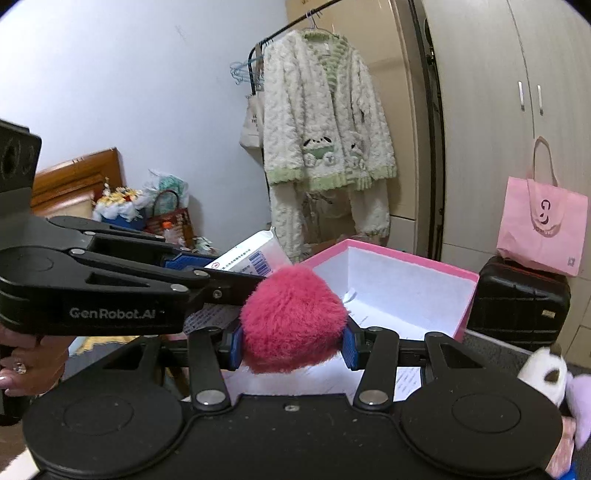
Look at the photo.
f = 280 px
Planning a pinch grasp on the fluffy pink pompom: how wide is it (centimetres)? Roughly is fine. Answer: 5
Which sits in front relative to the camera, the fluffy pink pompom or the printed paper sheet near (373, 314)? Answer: fluffy pink pompom
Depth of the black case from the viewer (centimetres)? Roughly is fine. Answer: 62
